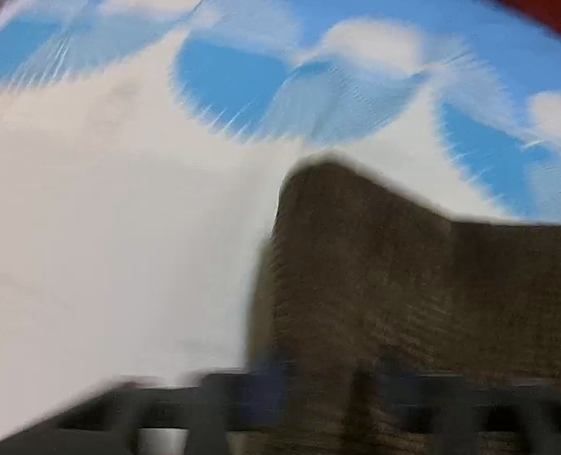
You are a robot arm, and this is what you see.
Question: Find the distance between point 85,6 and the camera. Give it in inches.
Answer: 18 in

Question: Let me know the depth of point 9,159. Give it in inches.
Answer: 12 in

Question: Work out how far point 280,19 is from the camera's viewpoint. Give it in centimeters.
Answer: 48 cm

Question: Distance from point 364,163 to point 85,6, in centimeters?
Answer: 43 cm

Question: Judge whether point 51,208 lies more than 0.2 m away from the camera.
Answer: yes

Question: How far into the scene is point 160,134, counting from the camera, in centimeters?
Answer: 34 cm

